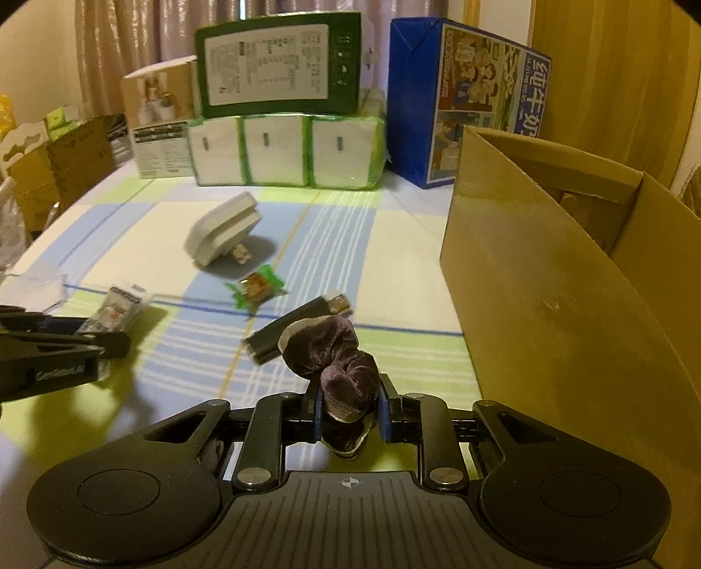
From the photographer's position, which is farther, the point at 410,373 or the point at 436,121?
the point at 436,121

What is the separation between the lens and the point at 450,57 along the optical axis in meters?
0.285

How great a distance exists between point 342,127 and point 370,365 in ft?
0.999

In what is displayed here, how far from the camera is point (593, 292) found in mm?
90

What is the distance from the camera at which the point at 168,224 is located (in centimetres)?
33.6

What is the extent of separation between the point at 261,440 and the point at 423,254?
0.851 feet

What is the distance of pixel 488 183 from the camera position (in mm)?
173

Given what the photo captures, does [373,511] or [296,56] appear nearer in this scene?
[373,511]

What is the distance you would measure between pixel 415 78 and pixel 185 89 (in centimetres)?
30.1

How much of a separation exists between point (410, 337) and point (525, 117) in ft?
1.433

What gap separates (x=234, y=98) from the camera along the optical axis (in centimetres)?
32.2

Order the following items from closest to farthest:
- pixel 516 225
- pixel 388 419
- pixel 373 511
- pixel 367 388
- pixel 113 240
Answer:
pixel 373 511 < pixel 388 419 < pixel 367 388 < pixel 516 225 < pixel 113 240

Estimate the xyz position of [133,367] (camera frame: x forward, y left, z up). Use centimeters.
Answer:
(20.1, 15.9, -4.7)

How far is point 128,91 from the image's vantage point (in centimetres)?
32.6

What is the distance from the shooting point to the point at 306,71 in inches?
11.67

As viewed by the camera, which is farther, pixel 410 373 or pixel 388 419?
pixel 410 373

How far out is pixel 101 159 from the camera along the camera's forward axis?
3.064 ft

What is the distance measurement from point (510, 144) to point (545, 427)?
0.211 metres

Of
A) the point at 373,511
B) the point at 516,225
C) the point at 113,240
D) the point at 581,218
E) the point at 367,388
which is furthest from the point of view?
the point at 113,240

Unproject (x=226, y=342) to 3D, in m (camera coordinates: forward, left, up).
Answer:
(0.223, 0.088, -0.028)

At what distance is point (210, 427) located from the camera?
2.90 inches

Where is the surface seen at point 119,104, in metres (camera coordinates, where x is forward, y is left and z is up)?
(1.162, 1.198, 1.036)

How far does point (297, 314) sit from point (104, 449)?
181 mm
